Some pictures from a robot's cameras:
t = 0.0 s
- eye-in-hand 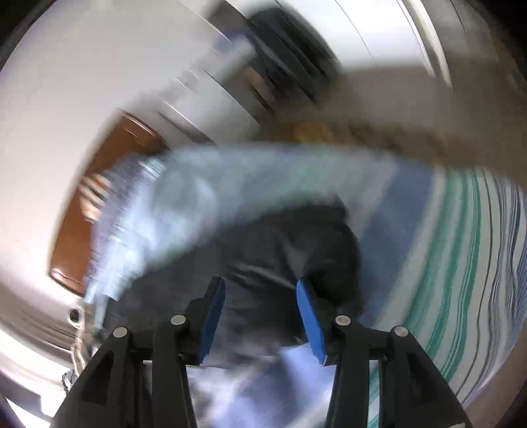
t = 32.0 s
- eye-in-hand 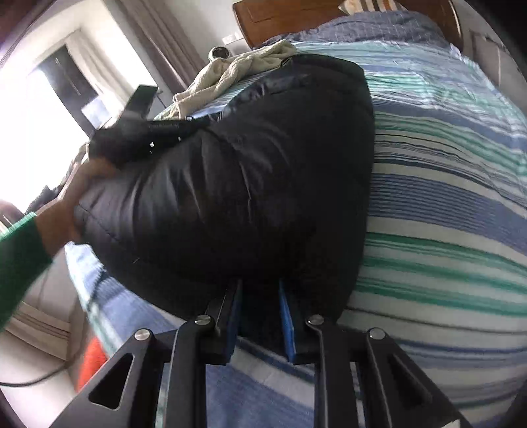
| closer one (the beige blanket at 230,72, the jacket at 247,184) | the jacket |
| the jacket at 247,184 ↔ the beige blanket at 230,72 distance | 73 cm |
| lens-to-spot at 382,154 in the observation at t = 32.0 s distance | 19 cm |
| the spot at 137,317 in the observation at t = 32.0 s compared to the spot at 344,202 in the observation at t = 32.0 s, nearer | the spot at 344,202 in the observation at t = 32.0 s |
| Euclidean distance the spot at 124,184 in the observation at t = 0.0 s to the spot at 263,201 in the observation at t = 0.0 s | 138 cm |
